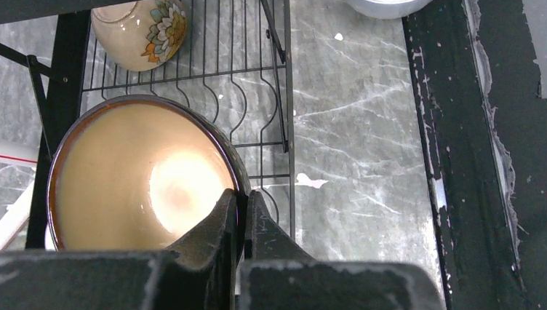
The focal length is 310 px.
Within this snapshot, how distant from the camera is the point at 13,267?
32mm

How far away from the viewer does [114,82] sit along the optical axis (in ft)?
1.390

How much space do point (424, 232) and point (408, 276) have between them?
13.03 inches

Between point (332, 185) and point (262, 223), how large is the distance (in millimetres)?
261

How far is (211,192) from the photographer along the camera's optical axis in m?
0.184

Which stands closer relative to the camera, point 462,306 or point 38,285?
point 38,285

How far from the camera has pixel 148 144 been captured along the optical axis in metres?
0.178

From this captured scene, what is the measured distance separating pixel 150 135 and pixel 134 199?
1.71 inches

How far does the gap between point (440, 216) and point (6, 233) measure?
52.0 centimetres

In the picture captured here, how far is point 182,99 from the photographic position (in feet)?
1.319

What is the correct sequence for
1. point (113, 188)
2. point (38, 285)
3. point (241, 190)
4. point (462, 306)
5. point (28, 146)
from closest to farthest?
point (38, 285) < point (241, 190) < point (113, 188) < point (462, 306) < point (28, 146)

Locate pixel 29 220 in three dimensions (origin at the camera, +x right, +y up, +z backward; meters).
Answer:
(-0.267, -0.071, -0.327)

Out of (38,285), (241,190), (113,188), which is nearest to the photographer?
(38,285)

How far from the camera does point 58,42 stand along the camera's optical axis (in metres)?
0.381

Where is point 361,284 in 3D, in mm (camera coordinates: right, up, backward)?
(9, -13, -32)

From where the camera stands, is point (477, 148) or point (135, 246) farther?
point (477, 148)

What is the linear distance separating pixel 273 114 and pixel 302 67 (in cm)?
6.8

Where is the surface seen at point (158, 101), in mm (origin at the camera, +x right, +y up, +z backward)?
(-54, 25, -145)

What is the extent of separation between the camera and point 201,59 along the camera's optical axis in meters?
0.408

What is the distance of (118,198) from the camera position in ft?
0.596

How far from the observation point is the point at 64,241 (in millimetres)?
160

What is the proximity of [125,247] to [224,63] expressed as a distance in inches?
11.06
